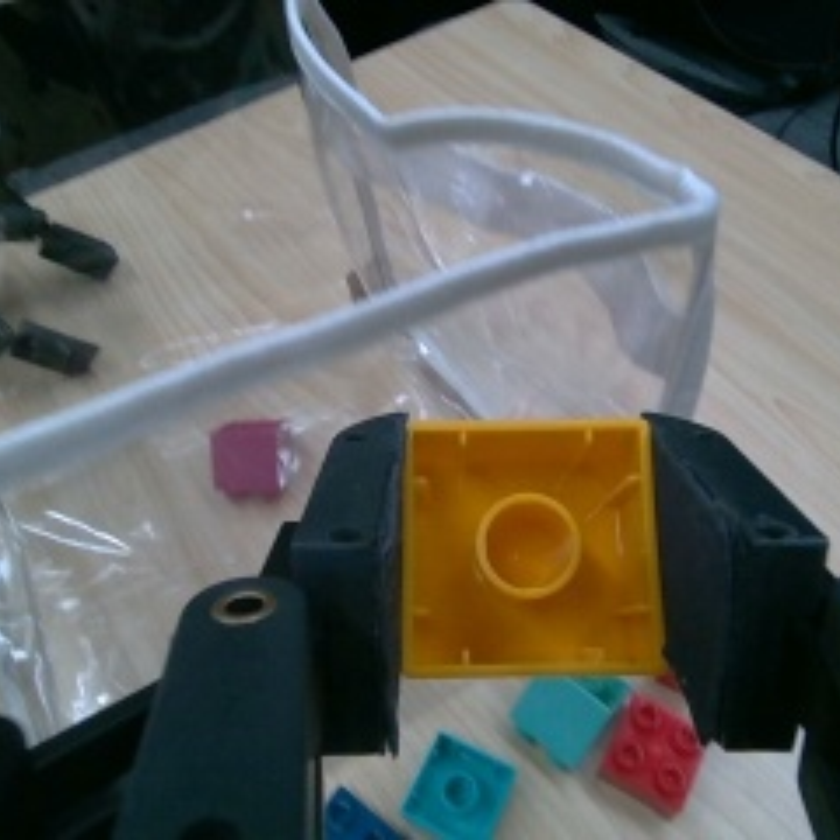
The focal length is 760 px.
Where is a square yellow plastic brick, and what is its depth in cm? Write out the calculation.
Location: (526, 495)
Edge pixels: (533, 421), (533, 673)
Size in the image = 673 − 421 = 252 px
Real size ≈ 3.2 cm
Distance from the camera = focal length × real size / size in the image = 760 × 3.2 / 252 = 9.7 cm
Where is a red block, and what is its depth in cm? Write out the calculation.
Location: (652, 761)
Edge pixels: (613, 734), (694, 775)
Size in the image = √((694 − 613)² + (775 − 734)²) = 91 px
Real size ≈ 3.2 cm
Distance from the camera = focal length × real size / size in the image = 760 × 3.2 / 91 = 26.7 cm
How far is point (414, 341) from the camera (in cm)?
41.2
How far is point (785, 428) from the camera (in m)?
0.38
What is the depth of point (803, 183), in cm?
49.3
